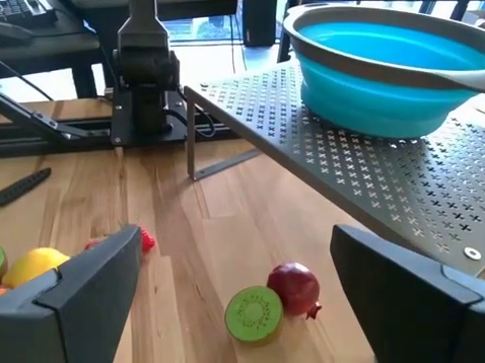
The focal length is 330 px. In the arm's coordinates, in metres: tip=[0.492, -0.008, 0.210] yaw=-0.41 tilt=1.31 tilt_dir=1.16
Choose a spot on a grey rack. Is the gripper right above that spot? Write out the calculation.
Grey rack: at (433, 190)
Going straight down, the gripper lands: below the picture
Gap right in the picture ≈ 0.162 m
Gap up in the picture ≈ 0.123 m
Picture right, in the arm's axes = (cos(yaw), sin(yaw)) = (cos(-0.41), sin(-0.41)) = (0.917, -0.399)
Picture up, in the arm's axes = (-sin(yaw), cos(yaw)) = (0.399, 0.917)
Move = gap right · picture right + gap up · picture up = 0.162 · (0.917, -0.399) + 0.123 · (0.399, 0.917) = (0.198, 0.048) m
Goal = tip + move = (0.492, -0.008) + (0.198, 0.048) = (0.690, 0.040) m
Distance to move = √(0.198² + 0.048²) = 0.204 m
Lined up (within 0.02 m)? 0.204 ≥ 0.02, so no
